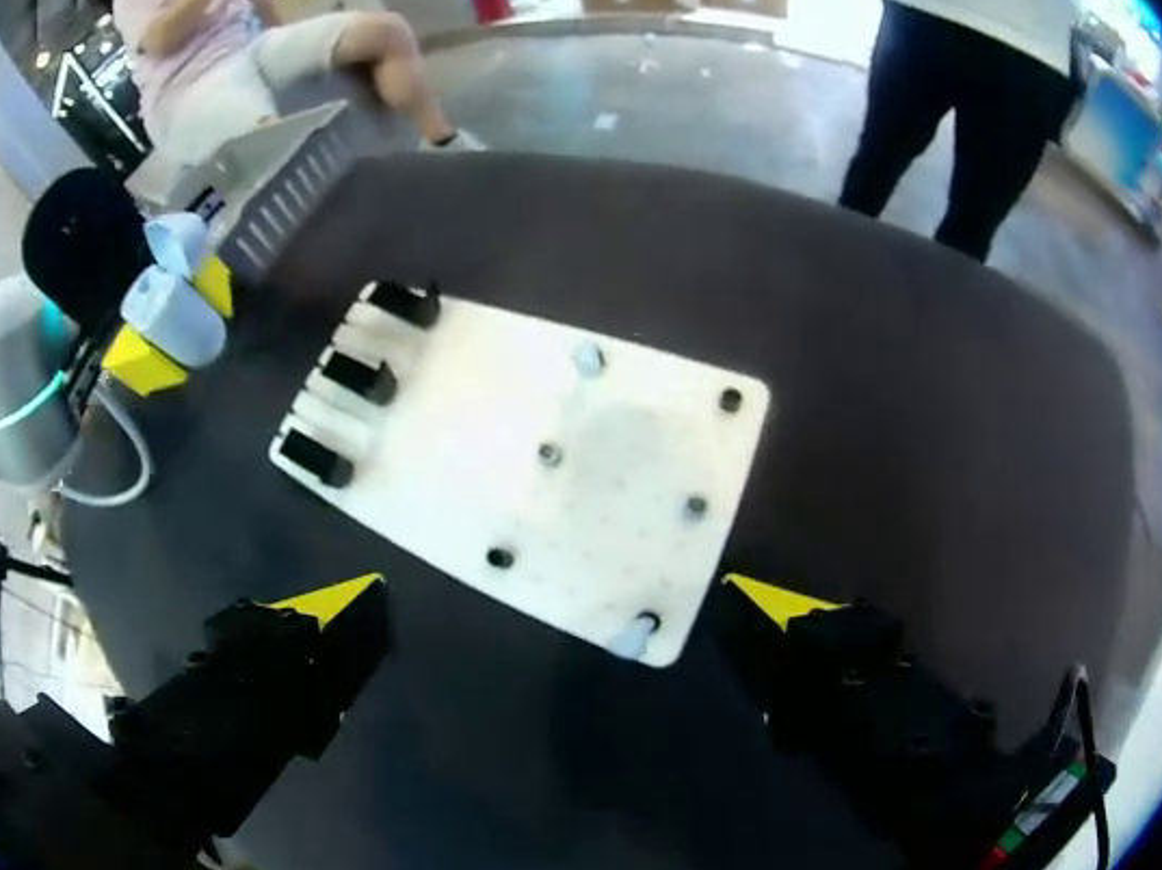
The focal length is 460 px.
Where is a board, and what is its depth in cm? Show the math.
Location: (537, 464)
Endpoints: (462, 583), (565, 326)
Span in the image = √((565 - 462)² + (583 - 326)²) = 277 px
Real span ≈ 15.9 cm
Distance from the camera = focal length × real span / span in the image = 460 × 15.9 / 277 = 26.4 cm
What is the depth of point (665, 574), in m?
0.21
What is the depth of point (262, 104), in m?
0.58
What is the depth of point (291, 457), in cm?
25.0
